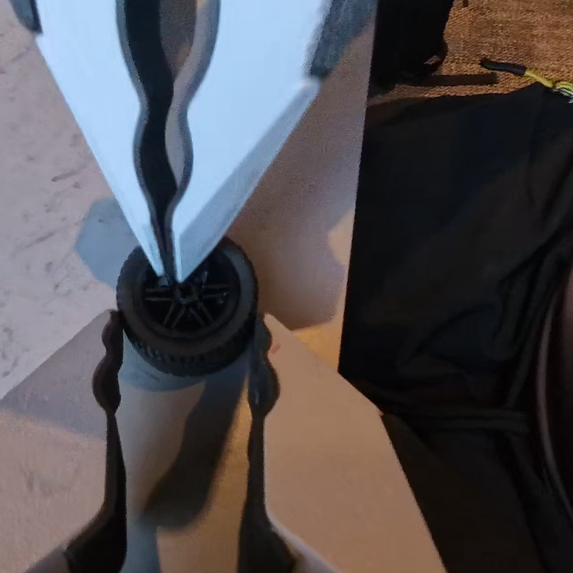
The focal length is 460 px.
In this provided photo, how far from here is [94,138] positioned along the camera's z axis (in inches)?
4.34

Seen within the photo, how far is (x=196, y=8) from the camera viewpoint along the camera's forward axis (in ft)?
0.616

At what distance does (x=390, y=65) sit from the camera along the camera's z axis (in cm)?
105.8

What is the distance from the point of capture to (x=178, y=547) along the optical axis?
12.4cm

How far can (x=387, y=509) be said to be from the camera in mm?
74

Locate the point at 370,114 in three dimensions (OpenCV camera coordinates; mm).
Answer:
(44, -101, 326)

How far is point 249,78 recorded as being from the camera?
0.099m

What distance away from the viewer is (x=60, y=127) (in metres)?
0.176

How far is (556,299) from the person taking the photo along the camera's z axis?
0.888ft

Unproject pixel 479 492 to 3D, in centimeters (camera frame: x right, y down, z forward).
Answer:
(9.4, 10.7, 24.8)

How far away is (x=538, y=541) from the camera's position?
9.20 inches

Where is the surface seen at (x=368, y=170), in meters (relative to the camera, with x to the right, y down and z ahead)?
(0.040, -0.062, 0.299)
